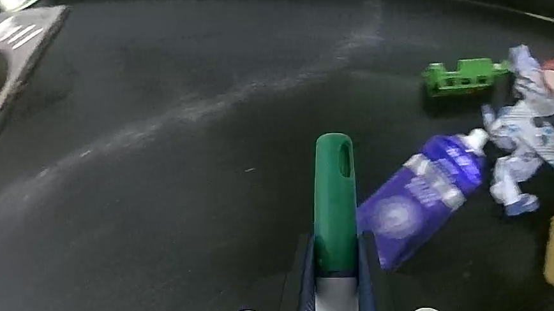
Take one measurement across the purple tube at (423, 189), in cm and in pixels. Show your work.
Actual span: about 5.3 cm
Edge pixels: (401, 166), (449, 217)
Span in the image = sqrt((449 - 401)^2 + (217 - 166)^2) = 70 px
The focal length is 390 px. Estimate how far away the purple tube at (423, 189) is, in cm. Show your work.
Depth = focal length * actual span / span in the image = 390 * 5.3 / 70 = 29.5 cm
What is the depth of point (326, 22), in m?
0.389
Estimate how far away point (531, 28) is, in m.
0.397
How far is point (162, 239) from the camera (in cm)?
27.3
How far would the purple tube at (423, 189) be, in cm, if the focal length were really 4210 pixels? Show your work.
Depth = focal length * actual span / span in the image = 4210 * 5.3 / 70 = 318.8 cm
